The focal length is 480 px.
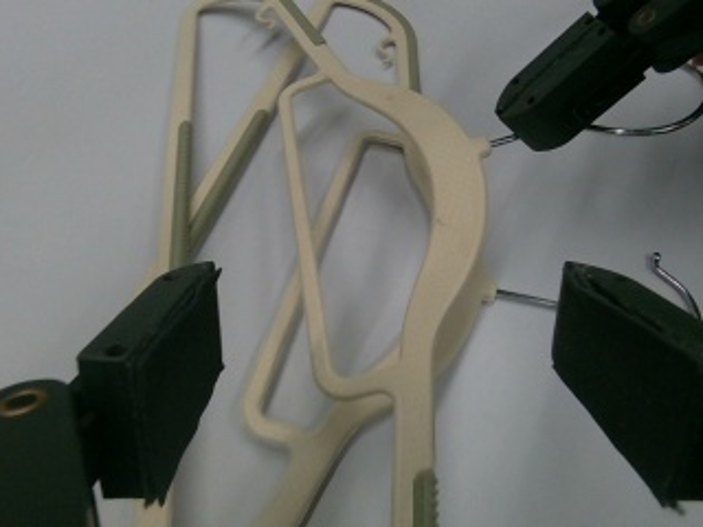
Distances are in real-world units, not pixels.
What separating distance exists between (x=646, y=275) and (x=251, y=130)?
0.189 meters

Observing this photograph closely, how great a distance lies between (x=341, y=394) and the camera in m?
0.160

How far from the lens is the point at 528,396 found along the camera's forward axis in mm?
166

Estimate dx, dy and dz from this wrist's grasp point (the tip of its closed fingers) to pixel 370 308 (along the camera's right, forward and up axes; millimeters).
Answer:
(1, 71, -10)

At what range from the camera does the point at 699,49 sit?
0.444 feet

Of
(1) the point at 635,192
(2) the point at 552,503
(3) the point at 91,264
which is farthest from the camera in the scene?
(1) the point at 635,192

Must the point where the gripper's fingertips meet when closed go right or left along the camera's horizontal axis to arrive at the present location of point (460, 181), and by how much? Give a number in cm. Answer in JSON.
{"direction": "right", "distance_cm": 3.1}

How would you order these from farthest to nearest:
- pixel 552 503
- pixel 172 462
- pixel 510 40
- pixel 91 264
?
pixel 510 40, pixel 91 264, pixel 552 503, pixel 172 462

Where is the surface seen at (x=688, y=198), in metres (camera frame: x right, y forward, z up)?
(0.152, 0.219, 0.029)

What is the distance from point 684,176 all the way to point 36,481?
0.877ft

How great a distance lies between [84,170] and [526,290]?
208 millimetres

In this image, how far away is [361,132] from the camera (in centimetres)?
23.8

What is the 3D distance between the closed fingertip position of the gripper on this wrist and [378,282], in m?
0.078

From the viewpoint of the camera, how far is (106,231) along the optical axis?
0.668ft

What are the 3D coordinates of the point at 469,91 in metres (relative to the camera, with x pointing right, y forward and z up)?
(0.064, 0.263, 0.094)

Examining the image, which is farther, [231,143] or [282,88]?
[282,88]

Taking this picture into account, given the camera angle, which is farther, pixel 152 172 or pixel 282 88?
pixel 282 88

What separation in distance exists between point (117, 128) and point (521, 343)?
0.219 meters

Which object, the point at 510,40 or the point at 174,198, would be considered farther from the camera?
the point at 510,40

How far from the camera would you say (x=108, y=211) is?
8.27 inches

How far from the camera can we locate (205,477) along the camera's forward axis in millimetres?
148

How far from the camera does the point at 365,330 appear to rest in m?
0.179

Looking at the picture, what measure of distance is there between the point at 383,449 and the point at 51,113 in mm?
240

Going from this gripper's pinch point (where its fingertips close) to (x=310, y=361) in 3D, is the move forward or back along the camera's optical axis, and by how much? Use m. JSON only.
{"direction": "forward", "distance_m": 0.056}

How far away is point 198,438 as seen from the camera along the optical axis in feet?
0.509

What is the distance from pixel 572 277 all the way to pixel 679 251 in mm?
143

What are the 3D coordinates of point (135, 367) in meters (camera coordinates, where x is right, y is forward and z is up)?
(-0.030, 0.065, -0.015)
